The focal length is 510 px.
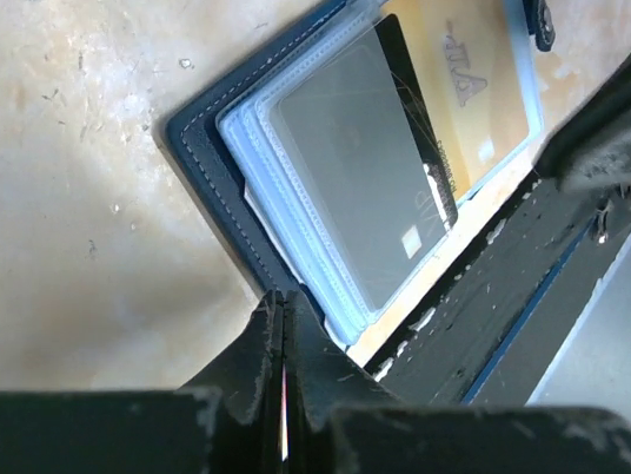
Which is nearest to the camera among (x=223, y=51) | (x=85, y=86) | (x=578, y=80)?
(x=85, y=86)

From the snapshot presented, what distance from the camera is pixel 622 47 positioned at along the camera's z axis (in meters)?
0.324

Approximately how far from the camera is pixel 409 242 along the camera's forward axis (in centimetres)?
18.9

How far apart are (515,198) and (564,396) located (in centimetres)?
16.5

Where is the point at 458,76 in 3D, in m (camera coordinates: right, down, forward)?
(0.053, -0.060, 0.193)

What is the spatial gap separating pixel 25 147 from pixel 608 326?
0.402 m

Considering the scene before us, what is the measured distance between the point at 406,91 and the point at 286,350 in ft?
0.360

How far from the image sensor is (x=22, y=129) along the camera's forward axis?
10.7 cm

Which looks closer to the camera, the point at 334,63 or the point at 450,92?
the point at 334,63

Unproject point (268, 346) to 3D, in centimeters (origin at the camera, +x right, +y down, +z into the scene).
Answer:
(-0.9, 2.2, 10.1)

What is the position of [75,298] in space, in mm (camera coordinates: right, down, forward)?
(-59, 15, 121)

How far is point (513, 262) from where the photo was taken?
272mm

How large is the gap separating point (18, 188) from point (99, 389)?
5.7 cm

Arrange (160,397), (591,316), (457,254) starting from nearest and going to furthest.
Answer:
(160,397)
(457,254)
(591,316)

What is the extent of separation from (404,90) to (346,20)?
0.109 feet

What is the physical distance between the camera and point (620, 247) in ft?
1.211

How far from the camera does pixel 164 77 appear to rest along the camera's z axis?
0.127 metres

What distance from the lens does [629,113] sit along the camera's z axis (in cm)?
12.7

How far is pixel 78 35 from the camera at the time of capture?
0.365 feet

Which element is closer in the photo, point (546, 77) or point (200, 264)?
point (200, 264)

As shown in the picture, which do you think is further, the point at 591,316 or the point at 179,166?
the point at 591,316

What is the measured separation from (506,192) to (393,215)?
0.104m

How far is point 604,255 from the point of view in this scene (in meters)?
0.350
